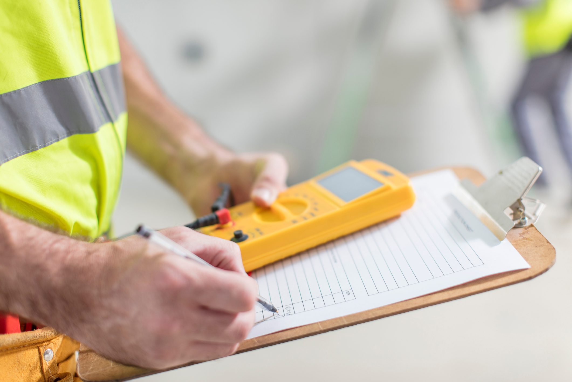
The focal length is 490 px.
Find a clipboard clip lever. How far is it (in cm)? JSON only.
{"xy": [504, 197], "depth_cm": 40.2}
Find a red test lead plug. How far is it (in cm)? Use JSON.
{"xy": [211, 219], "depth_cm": 42.8}
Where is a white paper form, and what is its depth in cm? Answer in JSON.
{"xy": [386, 261], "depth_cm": 38.8}
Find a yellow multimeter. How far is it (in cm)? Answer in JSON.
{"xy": [317, 212], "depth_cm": 41.9}
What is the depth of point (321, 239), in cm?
41.5
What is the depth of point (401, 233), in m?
0.418
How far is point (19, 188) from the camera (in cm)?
34.6
